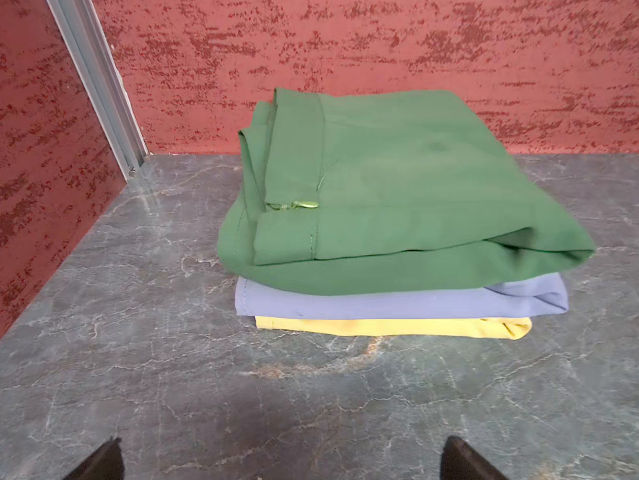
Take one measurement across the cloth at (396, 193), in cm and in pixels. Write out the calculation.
Real size ≈ 18.8 cm
Edge pixels: (240, 191), (548, 195)
Size in pixels = √((548 - 240)² + (195 - 191)²) = 308 px
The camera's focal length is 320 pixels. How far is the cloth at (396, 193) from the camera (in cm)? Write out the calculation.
Depth = focal length × real size / size in pixels = 320 × 18.8 / 308 = 19.5 cm
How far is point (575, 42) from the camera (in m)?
0.337
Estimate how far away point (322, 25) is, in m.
0.361
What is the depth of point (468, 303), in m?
0.202
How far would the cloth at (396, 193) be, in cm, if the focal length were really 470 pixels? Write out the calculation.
Depth = focal length × real size / size in pixels = 470 × 18.8 / 308 = 28.7 cm
